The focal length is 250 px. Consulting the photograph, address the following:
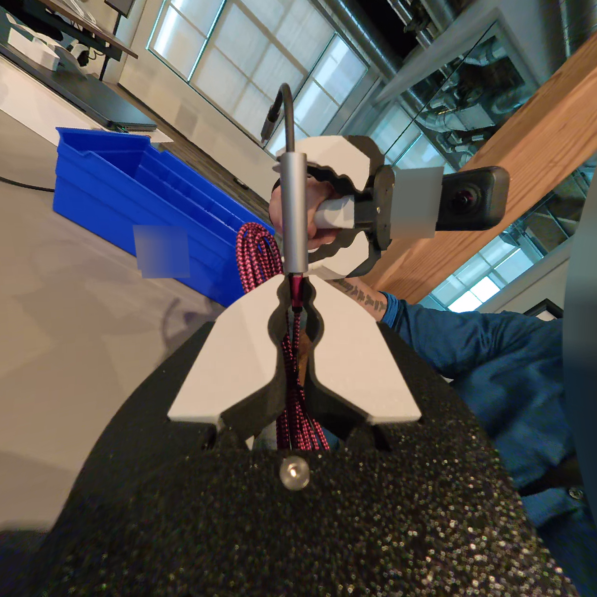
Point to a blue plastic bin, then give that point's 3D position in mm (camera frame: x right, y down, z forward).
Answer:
(145,193), at (-186, -127, 305)

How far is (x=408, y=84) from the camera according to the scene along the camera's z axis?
9.664 feet

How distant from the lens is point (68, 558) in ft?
0.136

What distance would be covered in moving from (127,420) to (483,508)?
3.12 inches

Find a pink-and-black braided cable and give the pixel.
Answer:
(258, 255)

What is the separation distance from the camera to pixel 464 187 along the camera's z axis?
0.191m

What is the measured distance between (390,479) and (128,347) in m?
0.285

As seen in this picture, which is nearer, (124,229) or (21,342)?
(21,342)

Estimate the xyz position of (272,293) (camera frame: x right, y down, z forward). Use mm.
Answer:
(-11, -2, 110)

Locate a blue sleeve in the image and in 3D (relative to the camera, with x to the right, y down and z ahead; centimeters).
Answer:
(468, 355), at (27.4, 9.2, 40.3)

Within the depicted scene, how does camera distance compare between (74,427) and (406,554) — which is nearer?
(406,554)

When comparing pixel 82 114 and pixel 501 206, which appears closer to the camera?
pixel 501 206

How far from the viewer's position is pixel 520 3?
151.3 centimetres

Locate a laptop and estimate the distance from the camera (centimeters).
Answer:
(106, 106), 47.0 centimeters

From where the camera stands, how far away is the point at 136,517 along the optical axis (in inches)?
1.69

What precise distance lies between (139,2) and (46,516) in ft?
19.701

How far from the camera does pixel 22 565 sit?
133mm

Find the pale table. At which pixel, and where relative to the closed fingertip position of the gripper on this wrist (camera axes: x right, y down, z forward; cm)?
[64, 307], offset (-22.7, 1.8, 10.1)

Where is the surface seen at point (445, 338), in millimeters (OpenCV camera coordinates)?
(244, 66, 416)

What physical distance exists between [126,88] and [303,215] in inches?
238.03

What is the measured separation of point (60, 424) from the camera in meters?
0.183

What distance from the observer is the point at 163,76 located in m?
4.117

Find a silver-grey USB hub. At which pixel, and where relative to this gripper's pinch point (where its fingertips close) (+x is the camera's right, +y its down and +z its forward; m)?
(293, 213), offset (-0.002, -0.030, -0.027)
